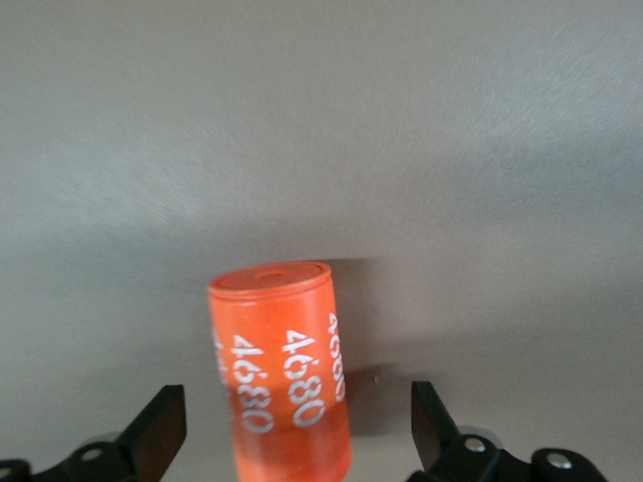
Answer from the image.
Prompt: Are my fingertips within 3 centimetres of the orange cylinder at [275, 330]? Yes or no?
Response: No.

